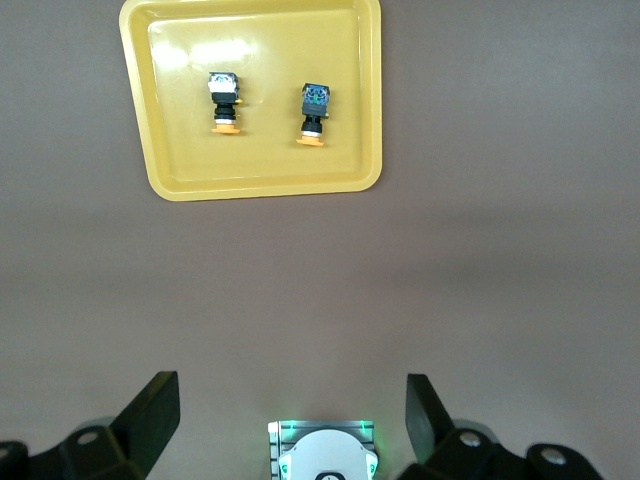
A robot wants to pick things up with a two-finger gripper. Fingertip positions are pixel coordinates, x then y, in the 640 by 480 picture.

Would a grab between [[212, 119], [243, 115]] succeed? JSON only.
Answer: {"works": true}

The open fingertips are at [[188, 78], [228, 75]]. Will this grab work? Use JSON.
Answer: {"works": false, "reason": "finger_hits_object"}

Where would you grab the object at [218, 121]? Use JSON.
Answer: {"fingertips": [[209, 104], [248, 102]]}

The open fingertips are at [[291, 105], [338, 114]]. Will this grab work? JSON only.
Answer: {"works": true}

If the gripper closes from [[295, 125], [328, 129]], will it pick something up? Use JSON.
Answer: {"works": true}

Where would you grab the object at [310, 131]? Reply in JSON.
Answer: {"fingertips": [[295, 112], [334, 118]]}

